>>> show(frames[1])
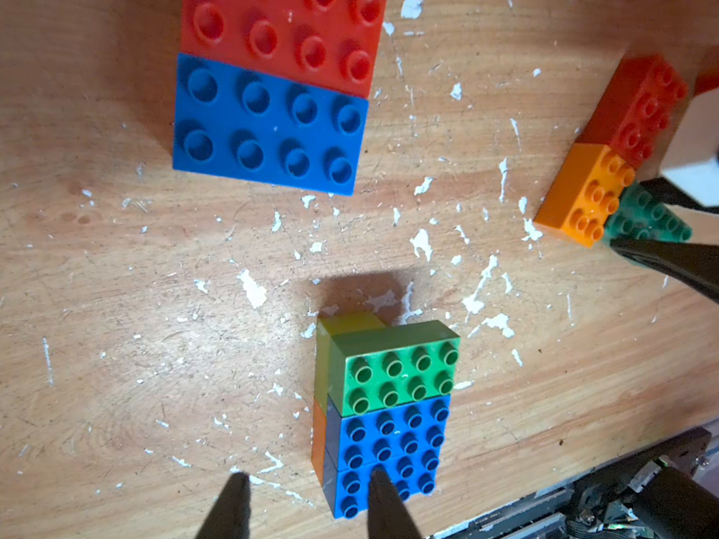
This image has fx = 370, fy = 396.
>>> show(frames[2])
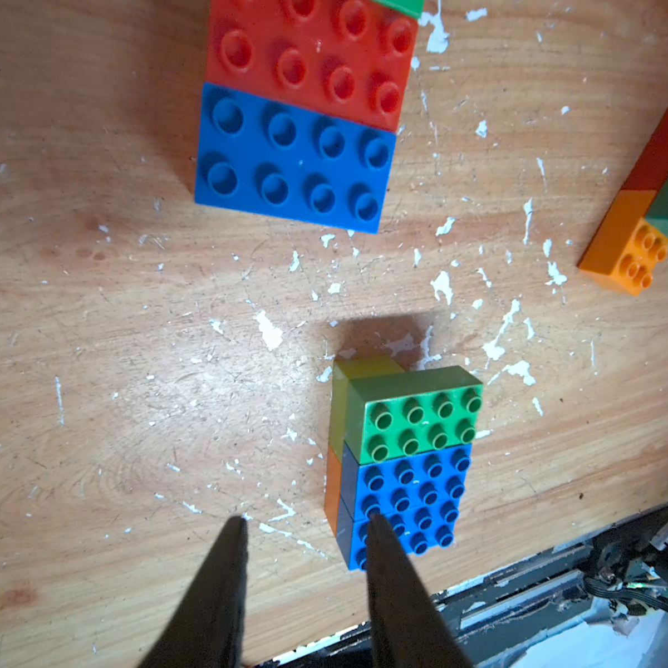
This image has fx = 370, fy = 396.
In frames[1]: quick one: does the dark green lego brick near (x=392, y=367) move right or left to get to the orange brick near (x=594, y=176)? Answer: right
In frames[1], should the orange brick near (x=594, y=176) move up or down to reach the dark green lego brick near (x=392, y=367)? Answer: down
